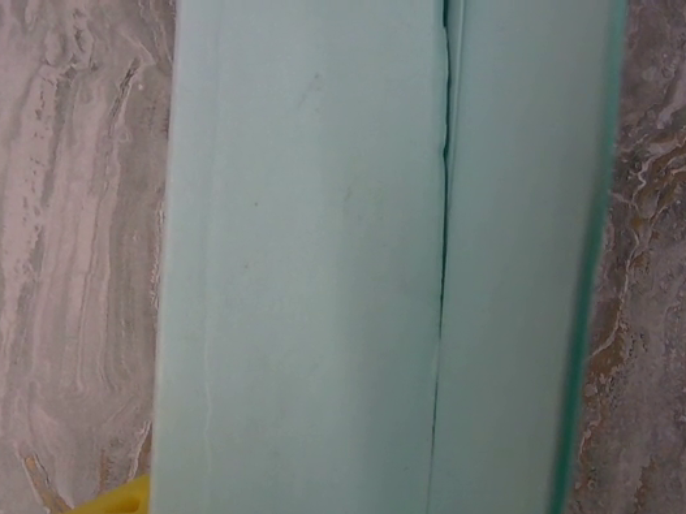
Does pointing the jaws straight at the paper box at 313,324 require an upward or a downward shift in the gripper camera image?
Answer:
Up
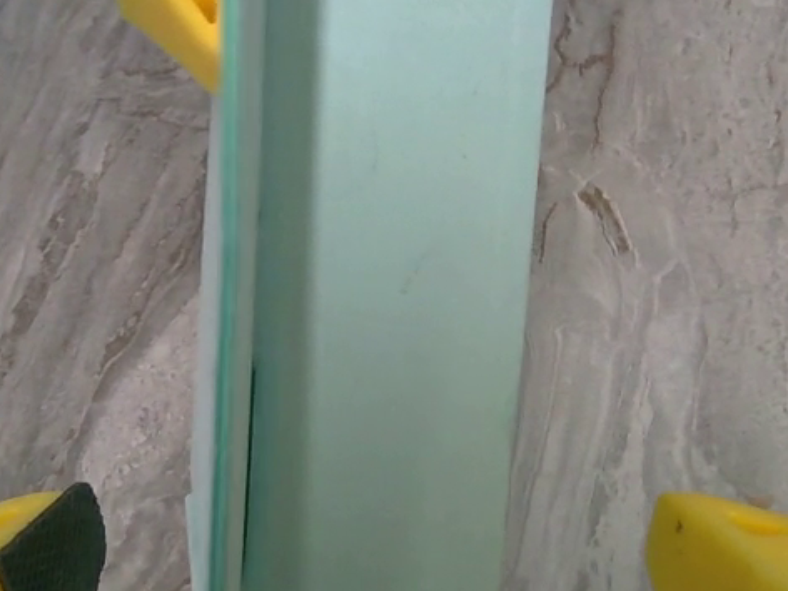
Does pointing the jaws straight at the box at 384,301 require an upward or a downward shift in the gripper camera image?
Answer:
Up
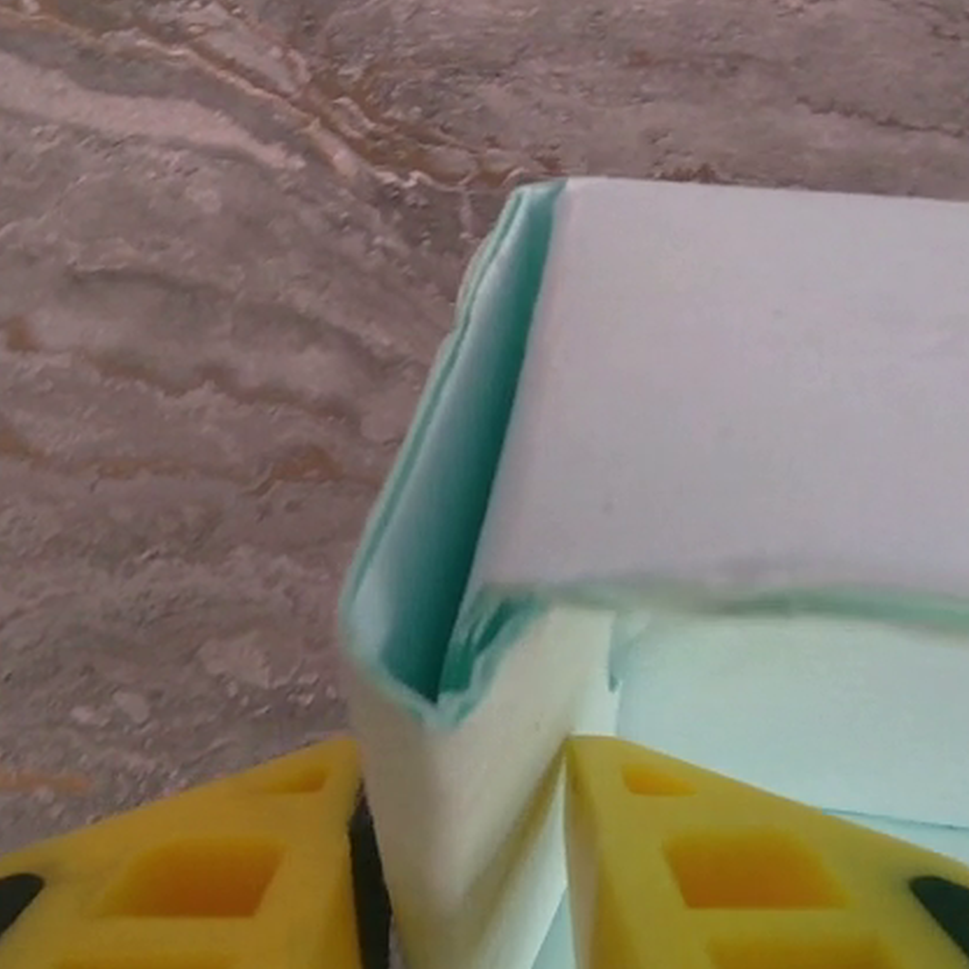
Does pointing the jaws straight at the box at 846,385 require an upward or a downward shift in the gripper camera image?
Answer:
Up
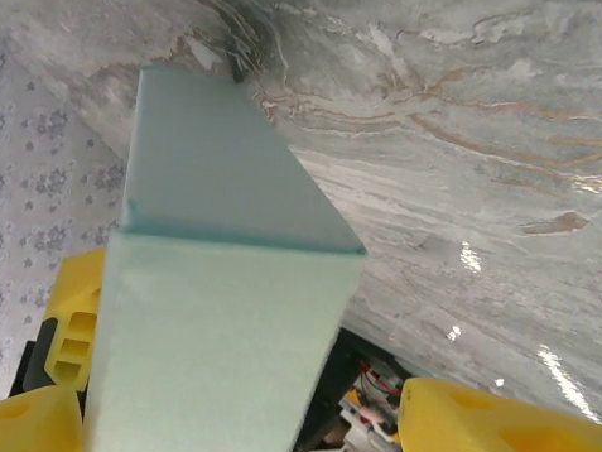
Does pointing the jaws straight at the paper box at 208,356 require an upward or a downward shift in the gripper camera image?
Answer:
Up
